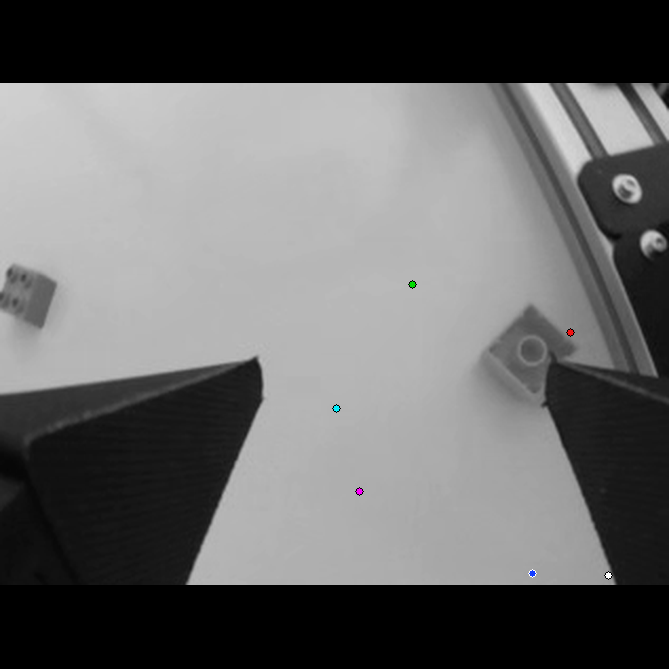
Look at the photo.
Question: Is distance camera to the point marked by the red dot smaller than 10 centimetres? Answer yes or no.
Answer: no

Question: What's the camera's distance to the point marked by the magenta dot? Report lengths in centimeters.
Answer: approximately 21.5 centimetres

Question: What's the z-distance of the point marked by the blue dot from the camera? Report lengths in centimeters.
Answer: approximately 19.2 centimetres

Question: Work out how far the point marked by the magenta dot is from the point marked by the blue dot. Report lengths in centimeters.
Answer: approximately 9.1 centimetres

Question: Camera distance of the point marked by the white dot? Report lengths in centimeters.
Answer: approximately 18.4 centimetres

